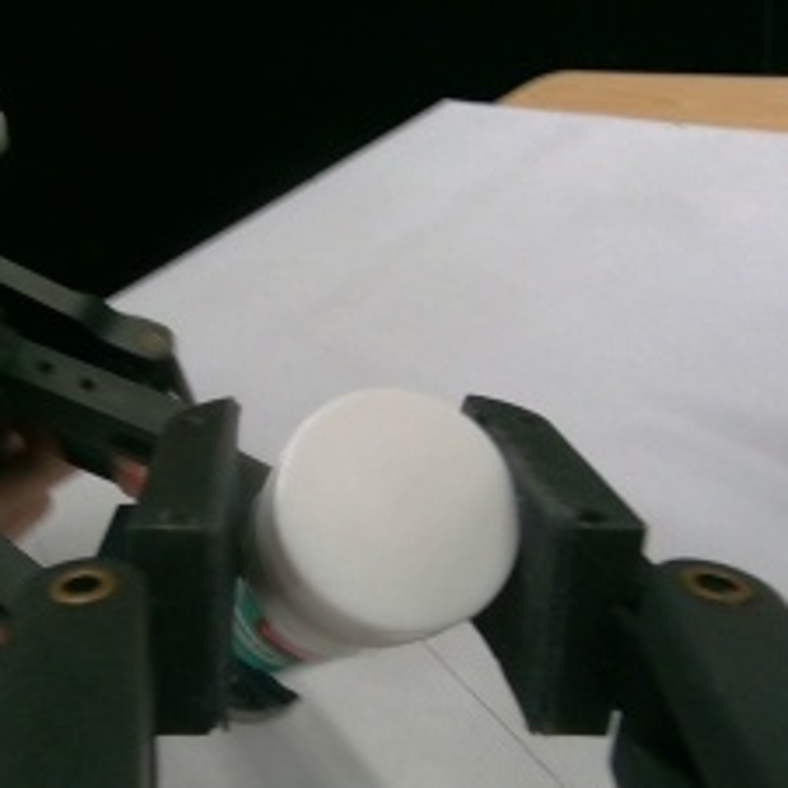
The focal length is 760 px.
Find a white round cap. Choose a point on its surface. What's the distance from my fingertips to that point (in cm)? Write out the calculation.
Where the fingertips would meet: pixel (342, 463), depth ~ 11.2 cm
White round cap: pixel (383, 516), depth ~ 8.3 cm
Forward = object depth - fingertip depth = 8.3 - 11.2 = -2.9 cm
Right of the fingertips ~ 0.2 cm
Down from the fingertips ~ 0.4 cm
Total distance = sqrt(forward**2 + right**2 + down**2) = sqrt((-2.9)**2 + 0.2**2 + 0.4**2) = 2.9 cm
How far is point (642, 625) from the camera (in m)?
0.070
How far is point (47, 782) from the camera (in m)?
0.049
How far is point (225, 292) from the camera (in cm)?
45.2
